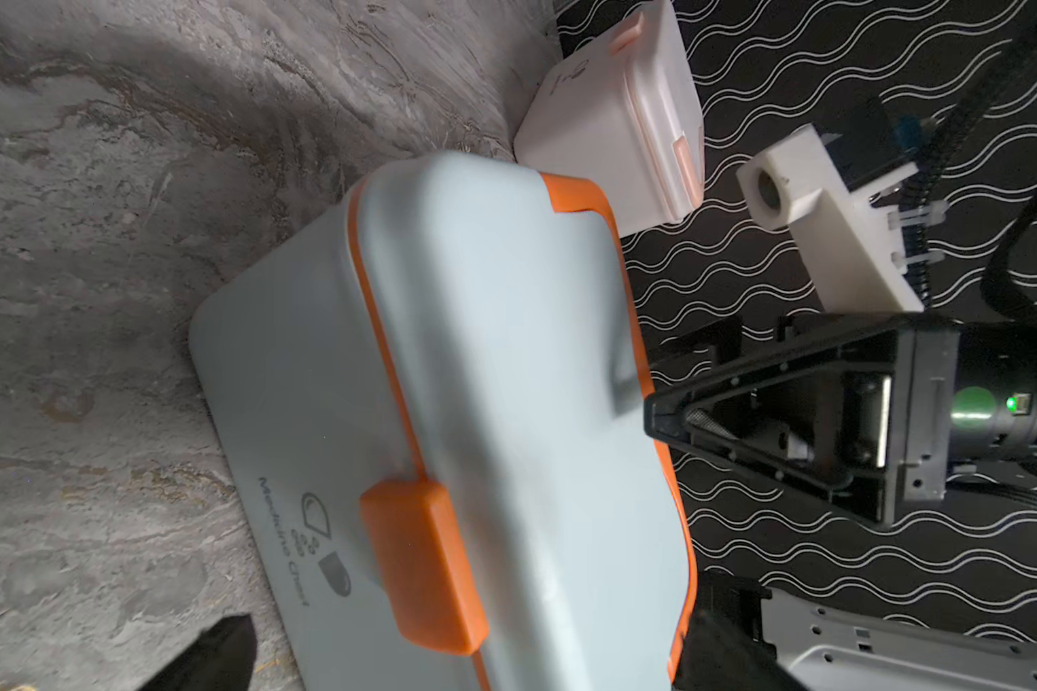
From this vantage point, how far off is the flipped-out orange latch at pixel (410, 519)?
around 13.5 centimeters
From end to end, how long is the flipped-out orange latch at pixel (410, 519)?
around 5.3 centimeters
